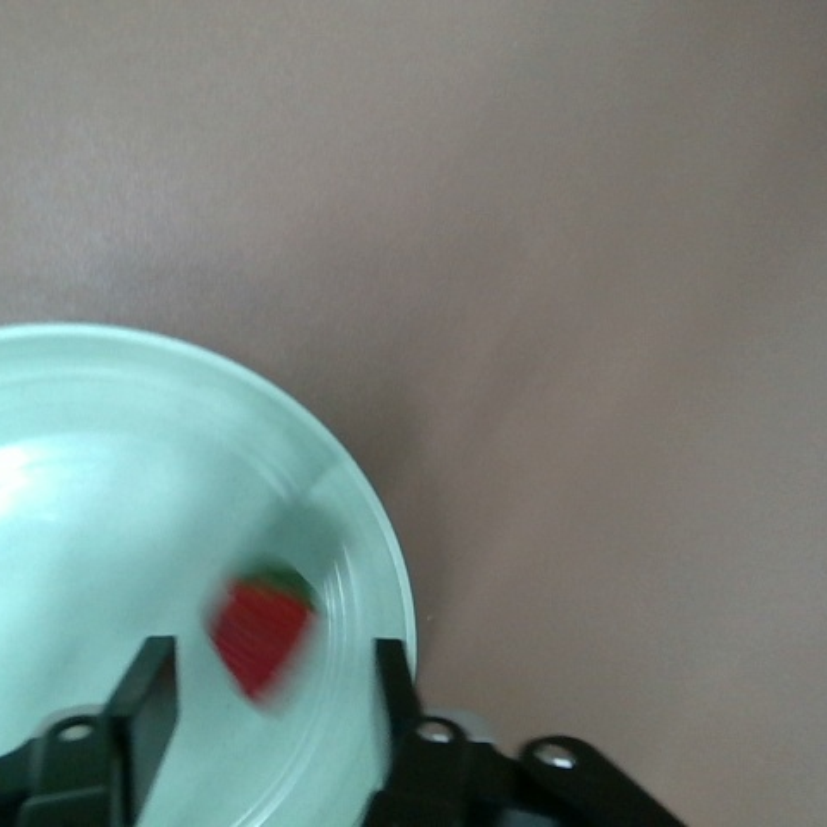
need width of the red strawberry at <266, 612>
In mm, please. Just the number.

26

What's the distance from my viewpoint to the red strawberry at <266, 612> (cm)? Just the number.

20

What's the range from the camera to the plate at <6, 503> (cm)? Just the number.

19

